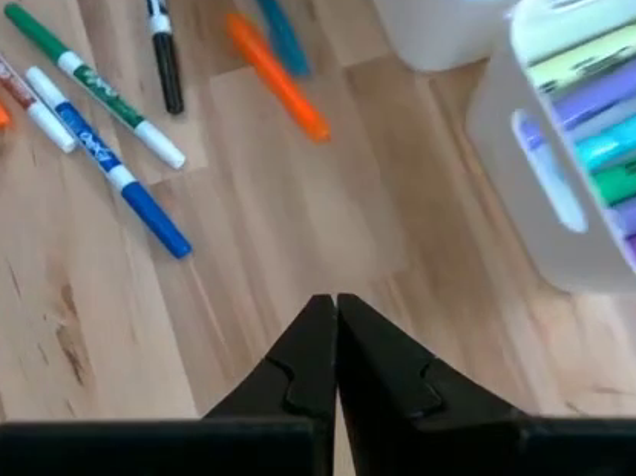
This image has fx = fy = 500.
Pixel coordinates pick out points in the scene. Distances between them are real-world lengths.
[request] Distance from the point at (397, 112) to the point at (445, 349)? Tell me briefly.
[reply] ~131mm
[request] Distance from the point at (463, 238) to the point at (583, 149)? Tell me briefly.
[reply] ~75mm
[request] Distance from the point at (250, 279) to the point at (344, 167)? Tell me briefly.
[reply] ~79mm
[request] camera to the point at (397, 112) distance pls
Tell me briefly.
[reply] Depth: 280mm.
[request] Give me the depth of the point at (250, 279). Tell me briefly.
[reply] Roughly 258mm.
